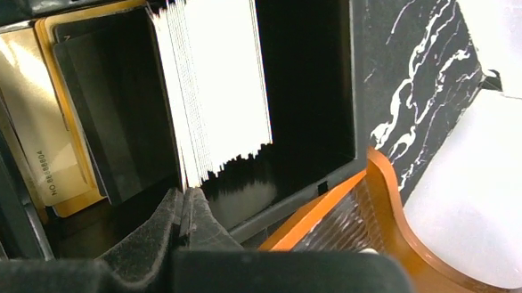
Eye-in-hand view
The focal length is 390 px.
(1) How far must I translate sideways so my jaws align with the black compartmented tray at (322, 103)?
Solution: right by 3.0 inches
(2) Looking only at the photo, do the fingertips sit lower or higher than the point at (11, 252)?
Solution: higher
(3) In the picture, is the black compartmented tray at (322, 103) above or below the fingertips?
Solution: above
